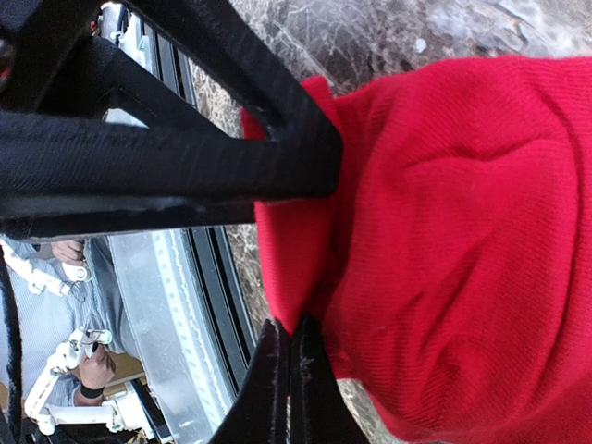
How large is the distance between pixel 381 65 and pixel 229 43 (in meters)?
0.035

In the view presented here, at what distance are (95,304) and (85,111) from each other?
884 mm

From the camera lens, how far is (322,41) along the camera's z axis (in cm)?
7.6

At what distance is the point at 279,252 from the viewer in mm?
75

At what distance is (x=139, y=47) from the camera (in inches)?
8.13

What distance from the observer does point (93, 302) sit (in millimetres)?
766

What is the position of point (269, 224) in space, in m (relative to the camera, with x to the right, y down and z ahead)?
(-0.004, 0.000, 0.074)

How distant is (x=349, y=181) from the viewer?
0.071 meters

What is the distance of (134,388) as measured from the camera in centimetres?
76.0

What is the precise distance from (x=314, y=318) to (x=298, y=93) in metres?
0.052

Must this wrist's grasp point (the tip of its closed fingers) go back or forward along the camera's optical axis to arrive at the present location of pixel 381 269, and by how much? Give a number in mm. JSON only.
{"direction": "back", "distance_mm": 22}

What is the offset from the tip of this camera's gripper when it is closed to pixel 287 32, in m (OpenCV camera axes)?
(-0.001, -0.088, 0.005)

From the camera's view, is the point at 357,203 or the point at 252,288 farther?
the point at 252,288

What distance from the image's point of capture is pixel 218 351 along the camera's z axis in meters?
0.176

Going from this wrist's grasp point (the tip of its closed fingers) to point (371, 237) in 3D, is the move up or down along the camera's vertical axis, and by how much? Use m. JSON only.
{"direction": "up", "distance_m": 0.027}

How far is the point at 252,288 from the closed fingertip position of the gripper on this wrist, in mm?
50

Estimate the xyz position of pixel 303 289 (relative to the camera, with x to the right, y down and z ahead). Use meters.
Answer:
(0.004, 0.016, 0.077)

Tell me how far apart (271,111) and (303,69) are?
35mm

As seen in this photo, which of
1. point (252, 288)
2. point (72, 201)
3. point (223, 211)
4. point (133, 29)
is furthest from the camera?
point (133, 29)

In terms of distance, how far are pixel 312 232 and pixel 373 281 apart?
2.1 cm

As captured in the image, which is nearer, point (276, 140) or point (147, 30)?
point (276, 140)

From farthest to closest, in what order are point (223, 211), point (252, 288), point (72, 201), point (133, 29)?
point (133, 29)
point (252, 288)
point (223, 211)
point (72, 201)

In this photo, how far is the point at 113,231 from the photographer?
0.073 meters

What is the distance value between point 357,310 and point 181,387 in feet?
0.919

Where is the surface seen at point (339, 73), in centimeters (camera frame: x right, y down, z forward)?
(1.4, -3.8, 7.4)

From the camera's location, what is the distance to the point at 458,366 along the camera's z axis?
5.1 centimetres
